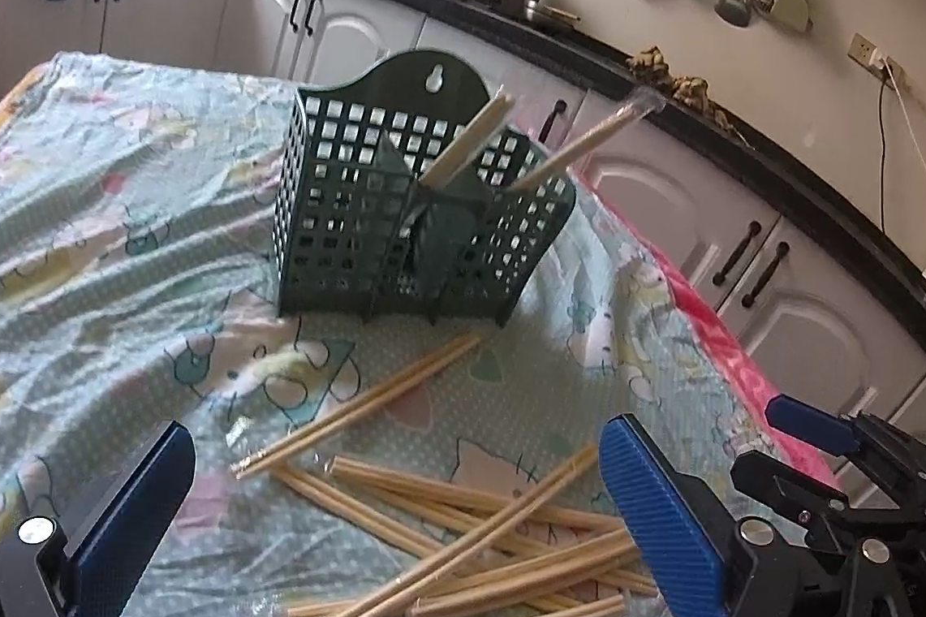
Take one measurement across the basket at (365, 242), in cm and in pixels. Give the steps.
True span ≈ 17.5 cm
Opposite edges: (418, 313), (434, 51)
Span in the image = sqrt((434 - 418)^2 + (313 - 51)^2) = 262 px
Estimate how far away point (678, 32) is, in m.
1.03
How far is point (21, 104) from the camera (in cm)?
41.8
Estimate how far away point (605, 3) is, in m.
1.14
